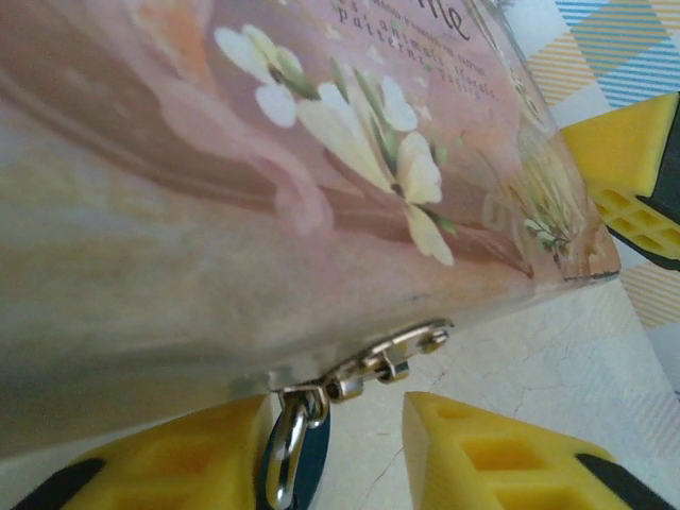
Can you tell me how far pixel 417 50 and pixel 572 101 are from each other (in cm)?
66.8

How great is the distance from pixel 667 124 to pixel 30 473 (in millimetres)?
194

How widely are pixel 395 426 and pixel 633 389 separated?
363mm

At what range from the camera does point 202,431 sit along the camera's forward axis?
72mm

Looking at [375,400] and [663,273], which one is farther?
[663,273]

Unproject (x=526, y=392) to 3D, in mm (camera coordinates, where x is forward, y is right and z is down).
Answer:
(243, 113, 80)

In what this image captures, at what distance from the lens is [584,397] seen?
0.997 feet

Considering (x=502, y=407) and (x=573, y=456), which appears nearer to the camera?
(x=573, y=456)

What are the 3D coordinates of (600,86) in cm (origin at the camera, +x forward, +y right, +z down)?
(59.4, 38.4, -24.5)

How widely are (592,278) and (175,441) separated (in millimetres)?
101

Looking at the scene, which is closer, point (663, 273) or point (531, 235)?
point (531, 235)

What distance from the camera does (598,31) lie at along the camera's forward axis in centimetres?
59.0

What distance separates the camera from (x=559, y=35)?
62.3 centimetres

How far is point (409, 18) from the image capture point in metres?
0.083

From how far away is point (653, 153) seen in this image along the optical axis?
0.431ft

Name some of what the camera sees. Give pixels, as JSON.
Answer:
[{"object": "metal ring", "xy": [285, 457]}]

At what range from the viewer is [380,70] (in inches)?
2.57

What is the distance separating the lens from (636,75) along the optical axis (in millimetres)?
566
